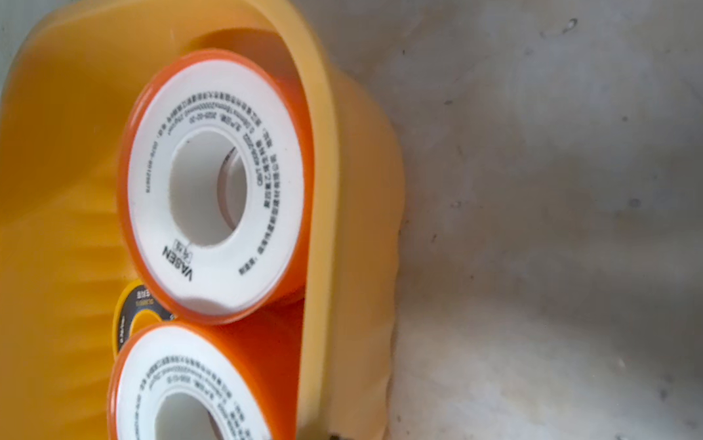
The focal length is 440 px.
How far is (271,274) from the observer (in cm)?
11.3

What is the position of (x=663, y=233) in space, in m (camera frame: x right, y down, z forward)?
(0.075, 0.003, 0.120)

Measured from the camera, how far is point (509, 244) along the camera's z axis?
5.31 inches

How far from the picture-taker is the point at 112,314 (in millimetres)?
197

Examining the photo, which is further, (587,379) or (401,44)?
(401,44)

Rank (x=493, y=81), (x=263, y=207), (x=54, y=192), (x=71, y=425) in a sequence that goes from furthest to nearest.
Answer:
(x=71, y=425) → (x=54, y=192) → (x=493, y=81) → (x=263, y=207)

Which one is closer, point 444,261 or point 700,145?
point 700,145

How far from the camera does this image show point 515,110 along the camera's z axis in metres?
0.134

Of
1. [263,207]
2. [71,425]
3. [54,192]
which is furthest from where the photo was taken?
[71,425]

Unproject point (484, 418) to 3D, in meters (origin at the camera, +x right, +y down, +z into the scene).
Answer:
(0.038, 0.054, 0.138)

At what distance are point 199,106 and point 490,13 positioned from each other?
0.090 metres

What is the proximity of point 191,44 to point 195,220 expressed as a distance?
0.052 m

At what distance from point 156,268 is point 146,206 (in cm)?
1.9

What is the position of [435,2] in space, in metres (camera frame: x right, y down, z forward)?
(0.026, -0.064, 0.145)

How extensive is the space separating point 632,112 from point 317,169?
86 millimetres

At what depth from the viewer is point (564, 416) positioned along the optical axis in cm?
12.9

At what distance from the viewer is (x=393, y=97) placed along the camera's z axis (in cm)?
15.1

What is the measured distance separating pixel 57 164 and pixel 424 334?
14.9 cm

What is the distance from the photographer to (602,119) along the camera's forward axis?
12.5 cm

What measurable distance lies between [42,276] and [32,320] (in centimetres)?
1.9

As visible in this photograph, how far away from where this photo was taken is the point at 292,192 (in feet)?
0.360

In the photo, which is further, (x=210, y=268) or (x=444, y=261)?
(x=444, y=261)

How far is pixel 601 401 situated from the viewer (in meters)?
0.125
